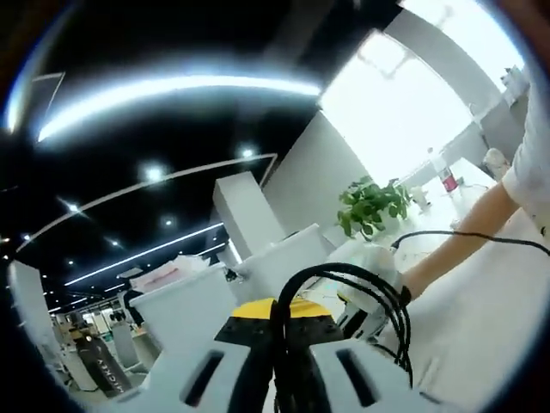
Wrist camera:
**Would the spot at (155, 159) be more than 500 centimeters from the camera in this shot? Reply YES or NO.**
NO

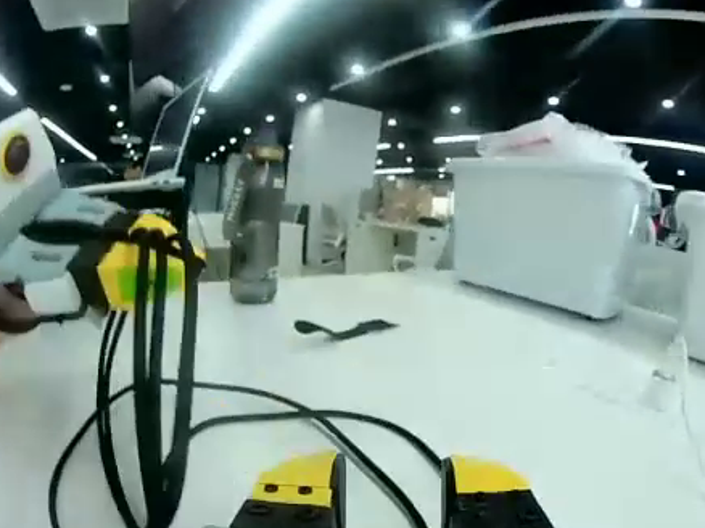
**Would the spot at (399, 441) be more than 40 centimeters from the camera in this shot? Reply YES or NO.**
NO

